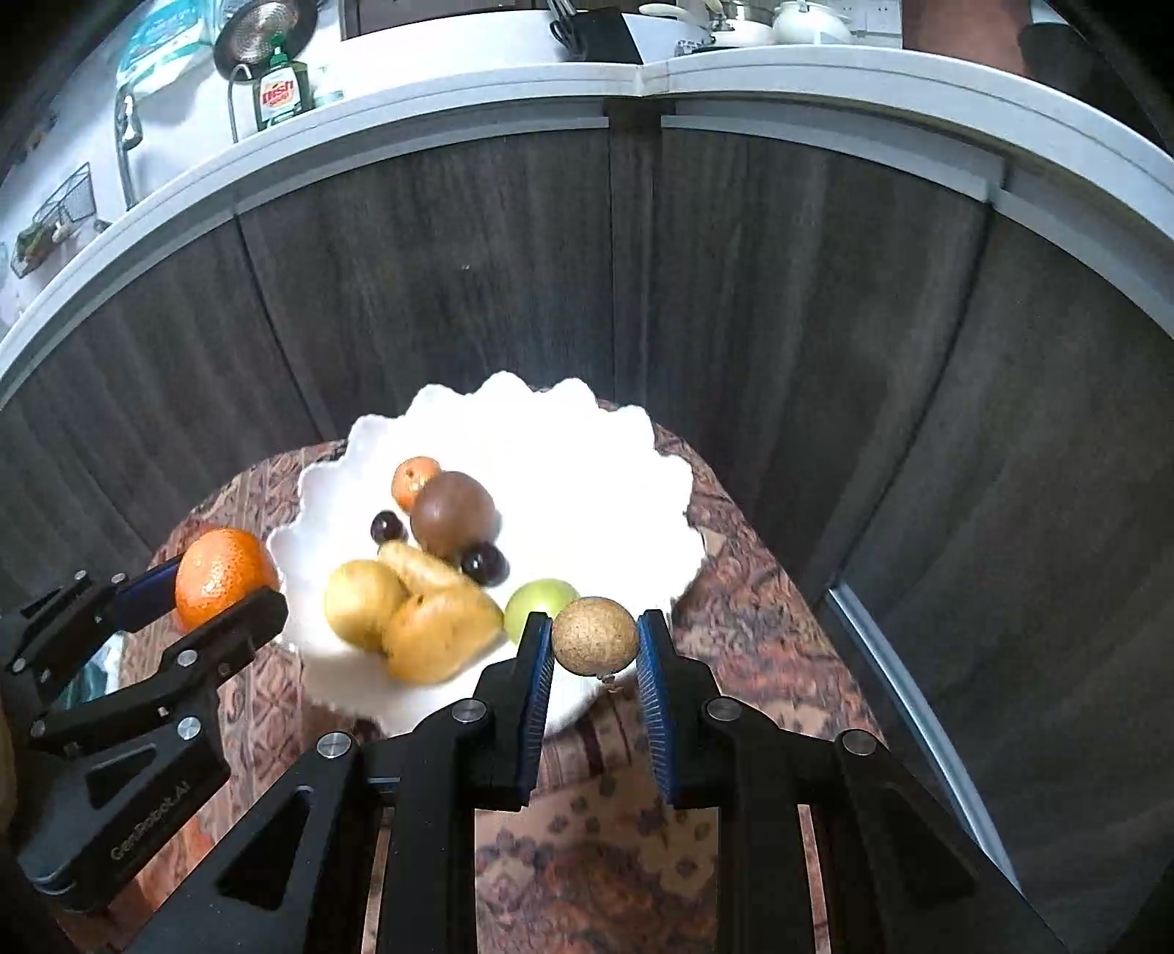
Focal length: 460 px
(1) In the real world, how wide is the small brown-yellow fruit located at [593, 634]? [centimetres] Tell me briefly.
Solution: About 2.1 centimeters across.
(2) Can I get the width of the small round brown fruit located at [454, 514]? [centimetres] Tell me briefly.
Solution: 5.7 centimeters
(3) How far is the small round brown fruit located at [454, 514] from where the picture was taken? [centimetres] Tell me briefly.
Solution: Roughly 28.2 centimeters.
